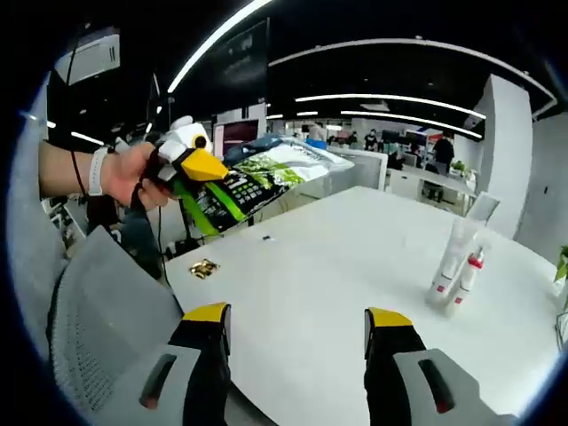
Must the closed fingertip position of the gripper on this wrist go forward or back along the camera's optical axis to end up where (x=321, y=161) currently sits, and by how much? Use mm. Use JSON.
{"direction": "forward", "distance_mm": 51}

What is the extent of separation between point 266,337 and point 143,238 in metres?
1.467

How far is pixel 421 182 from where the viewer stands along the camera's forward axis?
209.6 cm

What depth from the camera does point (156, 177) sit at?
0.619 ft

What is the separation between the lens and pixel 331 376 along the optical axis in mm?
198

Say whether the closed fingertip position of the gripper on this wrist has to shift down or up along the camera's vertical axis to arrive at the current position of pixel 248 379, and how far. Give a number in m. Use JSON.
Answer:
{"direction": "down", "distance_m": 0.165}

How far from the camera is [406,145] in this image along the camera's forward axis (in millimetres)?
4105

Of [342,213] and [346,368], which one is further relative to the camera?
[342,213]

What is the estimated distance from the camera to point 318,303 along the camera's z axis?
335 mm

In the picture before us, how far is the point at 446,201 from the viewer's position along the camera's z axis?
334.9cm

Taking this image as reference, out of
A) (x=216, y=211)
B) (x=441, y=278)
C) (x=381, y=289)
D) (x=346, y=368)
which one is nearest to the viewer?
(x=216, y=211)

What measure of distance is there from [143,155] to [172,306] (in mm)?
286

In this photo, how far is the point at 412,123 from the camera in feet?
14.397

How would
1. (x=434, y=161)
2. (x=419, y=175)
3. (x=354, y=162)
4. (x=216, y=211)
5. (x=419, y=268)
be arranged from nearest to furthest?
(x=216, y=211), (x=419, y=268), (x=354, y=162), (x=419, y=175), (x=434, y=161)

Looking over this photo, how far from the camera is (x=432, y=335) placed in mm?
231

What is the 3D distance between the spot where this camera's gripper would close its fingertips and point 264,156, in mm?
136

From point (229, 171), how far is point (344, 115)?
19.489 ft

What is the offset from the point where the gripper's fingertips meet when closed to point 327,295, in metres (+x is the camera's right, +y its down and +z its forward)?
(0.051, 0.090, 0.224)

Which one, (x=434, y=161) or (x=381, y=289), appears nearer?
(x=381, y=289)

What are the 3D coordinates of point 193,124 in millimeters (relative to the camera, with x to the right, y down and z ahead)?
(-142, -137, 209)

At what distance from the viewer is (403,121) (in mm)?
4508

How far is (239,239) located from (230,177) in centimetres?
40.9

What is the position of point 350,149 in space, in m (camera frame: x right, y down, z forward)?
(0.357, -0.481, 1.133)

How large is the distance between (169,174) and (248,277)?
0.293 meters

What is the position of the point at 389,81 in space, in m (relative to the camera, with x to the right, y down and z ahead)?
(2.070, -3.143, 2.898)

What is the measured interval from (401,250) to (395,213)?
31.8cm

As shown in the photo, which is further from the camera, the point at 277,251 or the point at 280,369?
the point at 277,251
